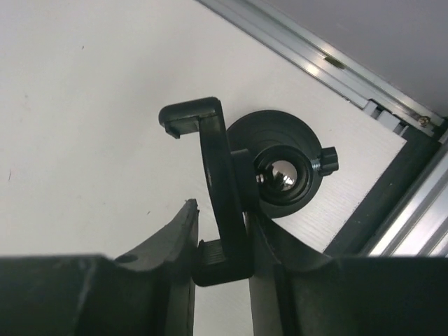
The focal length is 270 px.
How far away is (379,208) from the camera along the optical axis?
0.942 ft

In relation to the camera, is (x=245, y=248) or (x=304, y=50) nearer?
(x=245, y=248)

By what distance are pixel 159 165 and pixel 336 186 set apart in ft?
0.620

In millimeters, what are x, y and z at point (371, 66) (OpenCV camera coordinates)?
(152, -110, 281)

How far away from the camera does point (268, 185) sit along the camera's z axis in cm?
17.1

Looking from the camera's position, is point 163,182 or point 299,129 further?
point 163,182

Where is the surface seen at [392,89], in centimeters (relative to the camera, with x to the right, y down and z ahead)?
(17.7, -8.7, 28.4)

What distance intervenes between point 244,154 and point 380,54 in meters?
0.225

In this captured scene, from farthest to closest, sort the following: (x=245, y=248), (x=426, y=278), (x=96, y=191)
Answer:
(x=96, y=191) → (x=245, y=248) → (x=426, y=278)

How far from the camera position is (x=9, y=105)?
1.026ft

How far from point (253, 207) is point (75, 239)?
0.910 feet

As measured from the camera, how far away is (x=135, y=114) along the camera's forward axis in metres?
0.297

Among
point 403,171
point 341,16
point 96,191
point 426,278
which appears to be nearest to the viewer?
point 426,278

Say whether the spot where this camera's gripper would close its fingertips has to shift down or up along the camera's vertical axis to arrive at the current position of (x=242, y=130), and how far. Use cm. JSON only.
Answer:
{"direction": "up", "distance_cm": 5.9}

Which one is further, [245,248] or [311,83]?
[311,83]

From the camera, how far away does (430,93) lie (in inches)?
10.67

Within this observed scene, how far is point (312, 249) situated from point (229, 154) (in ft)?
0.172

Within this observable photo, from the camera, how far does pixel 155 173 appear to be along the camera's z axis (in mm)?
300

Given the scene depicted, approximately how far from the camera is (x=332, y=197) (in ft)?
0.926

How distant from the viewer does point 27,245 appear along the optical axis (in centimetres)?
32.5

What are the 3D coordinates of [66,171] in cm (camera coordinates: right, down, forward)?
(-18.2, -0.1, 31.2)

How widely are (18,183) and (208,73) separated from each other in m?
0.257

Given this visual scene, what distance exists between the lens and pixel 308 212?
0.938 ft

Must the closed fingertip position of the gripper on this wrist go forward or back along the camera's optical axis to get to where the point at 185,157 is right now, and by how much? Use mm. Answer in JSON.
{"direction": "forward", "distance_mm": 146}

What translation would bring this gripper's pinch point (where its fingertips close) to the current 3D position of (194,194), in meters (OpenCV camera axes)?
(-0.031, 0.007, 0.148)

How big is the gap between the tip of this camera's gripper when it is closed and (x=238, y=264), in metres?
0.043

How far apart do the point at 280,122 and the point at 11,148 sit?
310mm
